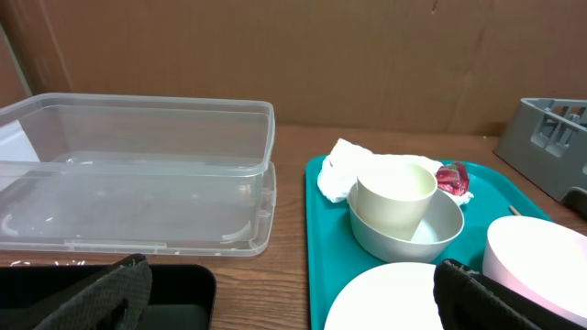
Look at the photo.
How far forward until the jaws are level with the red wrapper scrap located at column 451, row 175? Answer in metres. Looks like 0.286 m.
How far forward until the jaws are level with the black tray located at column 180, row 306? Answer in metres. Looks like 0.101 m.
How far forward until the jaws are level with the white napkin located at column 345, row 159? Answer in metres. Looks like 0.330 m.
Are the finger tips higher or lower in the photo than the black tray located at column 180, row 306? The finger tips are higher in the photo.
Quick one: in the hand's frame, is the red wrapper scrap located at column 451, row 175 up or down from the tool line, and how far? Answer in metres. It's 0.118 m down.
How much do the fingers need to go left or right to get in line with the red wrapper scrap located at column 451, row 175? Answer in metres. From here, 0.214 m right.
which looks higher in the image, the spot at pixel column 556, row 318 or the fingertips In the image, the fingertips appear higher than the spot at pixel column 556, row 318.
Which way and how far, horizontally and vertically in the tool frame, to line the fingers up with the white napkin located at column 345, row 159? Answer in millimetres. Move the gripper 75 mm right and 115 mm down.
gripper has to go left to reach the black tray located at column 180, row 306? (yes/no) yes
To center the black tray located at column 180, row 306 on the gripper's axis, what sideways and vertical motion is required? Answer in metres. The in-plane displacement from the gripper axis to the black tray located at column 180, row 306 amounts to 0.096 m left and 0.145 m down.
